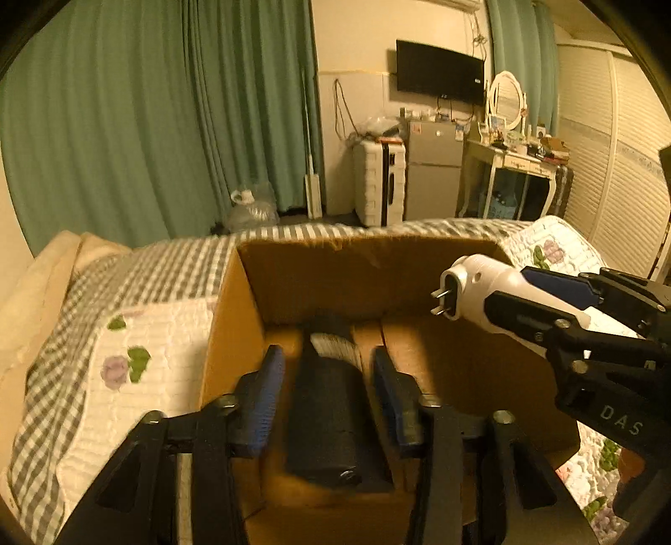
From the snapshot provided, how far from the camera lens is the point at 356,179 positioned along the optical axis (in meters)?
1.698

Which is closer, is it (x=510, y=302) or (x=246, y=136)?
(x=510, y=302)

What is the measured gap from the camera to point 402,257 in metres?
0.196

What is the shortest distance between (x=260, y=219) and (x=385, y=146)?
33.78 inches

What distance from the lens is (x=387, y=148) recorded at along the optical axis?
53.24 inches

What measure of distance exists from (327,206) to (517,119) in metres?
1.864

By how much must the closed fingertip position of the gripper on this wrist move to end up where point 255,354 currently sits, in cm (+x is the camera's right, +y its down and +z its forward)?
(-5.7, 2.0, 6.8)

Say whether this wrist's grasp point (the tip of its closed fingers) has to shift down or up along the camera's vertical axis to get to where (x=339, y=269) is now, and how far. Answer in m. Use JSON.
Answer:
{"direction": "up", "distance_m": 0.048}

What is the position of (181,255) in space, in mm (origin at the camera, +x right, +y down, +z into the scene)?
(-232, -51, 367)

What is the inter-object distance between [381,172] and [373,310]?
1.439 meters

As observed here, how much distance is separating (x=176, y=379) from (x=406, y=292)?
23.9 cm

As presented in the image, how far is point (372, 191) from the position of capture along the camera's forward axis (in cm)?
153.4

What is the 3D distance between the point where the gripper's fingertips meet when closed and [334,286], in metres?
0.089

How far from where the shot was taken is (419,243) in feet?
0.617

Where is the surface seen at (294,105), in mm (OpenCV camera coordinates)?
(-230, -1349, 1566)

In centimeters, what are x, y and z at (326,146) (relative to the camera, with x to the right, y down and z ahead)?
(0.4, -105.9, 173.9)

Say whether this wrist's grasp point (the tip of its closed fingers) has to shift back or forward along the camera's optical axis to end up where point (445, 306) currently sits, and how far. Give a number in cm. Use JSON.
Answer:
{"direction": "forward", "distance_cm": 2.3}

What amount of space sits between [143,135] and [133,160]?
0.175 m

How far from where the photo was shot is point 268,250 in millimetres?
178

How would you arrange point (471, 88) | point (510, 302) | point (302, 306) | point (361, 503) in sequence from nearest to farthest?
point (510, 302) < point (361, 503) < point (302, 306) < point (471, 88)

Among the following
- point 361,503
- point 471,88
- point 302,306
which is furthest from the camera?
point 471,88

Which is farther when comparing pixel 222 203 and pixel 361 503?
pixel 222 203

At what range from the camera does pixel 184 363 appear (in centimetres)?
22.9

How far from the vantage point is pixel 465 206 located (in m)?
1.857

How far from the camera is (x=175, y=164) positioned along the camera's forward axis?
128.9cm

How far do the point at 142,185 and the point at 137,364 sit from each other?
1.212 meters

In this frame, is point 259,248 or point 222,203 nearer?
point 259,248
